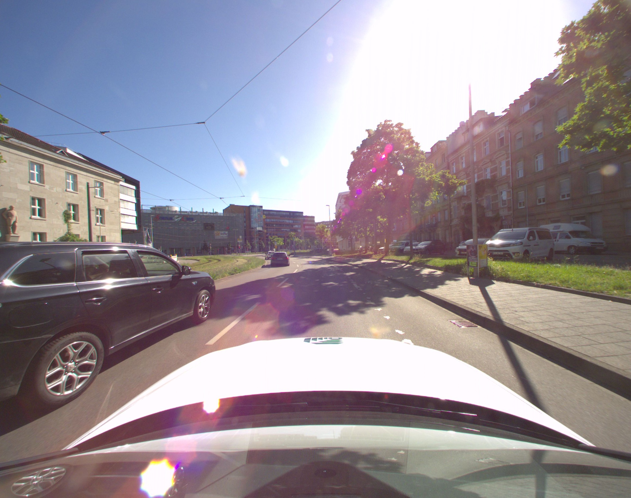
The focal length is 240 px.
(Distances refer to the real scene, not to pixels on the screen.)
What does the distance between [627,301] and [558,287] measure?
1.38 metres

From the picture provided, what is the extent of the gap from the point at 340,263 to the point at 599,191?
2217cm

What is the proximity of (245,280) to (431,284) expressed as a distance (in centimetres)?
853

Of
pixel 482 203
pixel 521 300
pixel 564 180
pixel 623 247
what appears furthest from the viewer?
pixel 482 203

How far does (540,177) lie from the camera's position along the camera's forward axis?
24.4 m

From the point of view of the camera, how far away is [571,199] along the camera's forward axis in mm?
21577

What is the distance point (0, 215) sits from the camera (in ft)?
69.7

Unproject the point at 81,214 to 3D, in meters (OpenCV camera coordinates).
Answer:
(-28.58, -3.91, 28.35)

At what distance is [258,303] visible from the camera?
21.3 feet

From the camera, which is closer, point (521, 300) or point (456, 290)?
point (521, 300)

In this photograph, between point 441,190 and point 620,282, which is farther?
point 441,190

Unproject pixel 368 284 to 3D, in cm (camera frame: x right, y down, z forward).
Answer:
(205, 152, 995)

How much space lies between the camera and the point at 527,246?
12.5 metres

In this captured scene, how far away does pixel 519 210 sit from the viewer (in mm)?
27224

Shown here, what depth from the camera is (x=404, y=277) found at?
34.2 feet

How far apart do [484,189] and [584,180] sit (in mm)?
11859

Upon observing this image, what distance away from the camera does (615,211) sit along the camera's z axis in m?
18.4

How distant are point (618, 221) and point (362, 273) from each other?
69.7 feet

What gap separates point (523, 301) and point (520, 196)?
29.7m

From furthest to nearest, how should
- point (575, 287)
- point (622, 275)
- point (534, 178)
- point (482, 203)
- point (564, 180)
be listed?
point (482, 203) > point (534, 178) > point (564, 180) > point (622, 275) > point (575, 287)

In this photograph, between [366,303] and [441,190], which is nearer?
[366,303]

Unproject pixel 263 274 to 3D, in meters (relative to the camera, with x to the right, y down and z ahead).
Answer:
(-3.50, 1.65, 14.52)

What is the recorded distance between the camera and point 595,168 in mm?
19653
